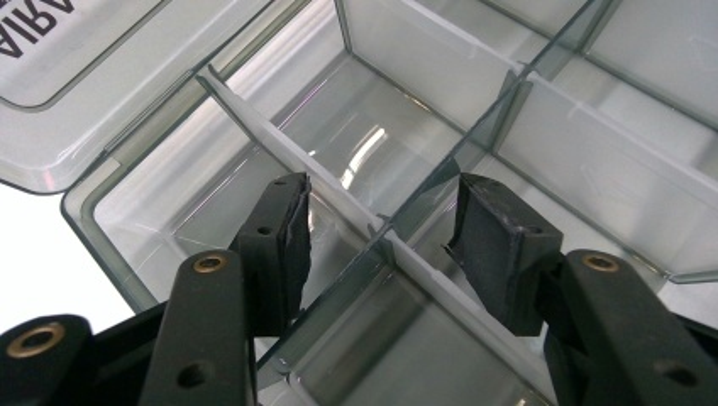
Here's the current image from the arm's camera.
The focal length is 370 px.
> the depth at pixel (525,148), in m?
Approximately 0.103 meters.
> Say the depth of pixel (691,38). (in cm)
Approximately 9.8 centimeters.
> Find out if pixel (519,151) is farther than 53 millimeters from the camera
Yep.
